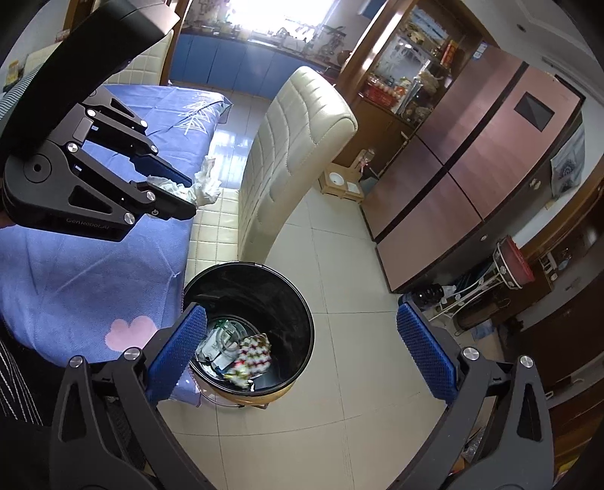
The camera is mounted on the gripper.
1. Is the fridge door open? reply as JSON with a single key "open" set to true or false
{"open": false}
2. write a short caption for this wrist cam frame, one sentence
A gripper holds a crumpled white tissue near a dining table in a home with a pinkish fridge in the background.
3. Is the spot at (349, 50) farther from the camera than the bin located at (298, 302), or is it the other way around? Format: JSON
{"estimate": "spot at (349, 50)"}
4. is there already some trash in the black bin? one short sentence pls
Yes, there is some crumpled trash at the bottom of the bin.
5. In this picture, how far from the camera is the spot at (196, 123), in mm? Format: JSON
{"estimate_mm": 463}
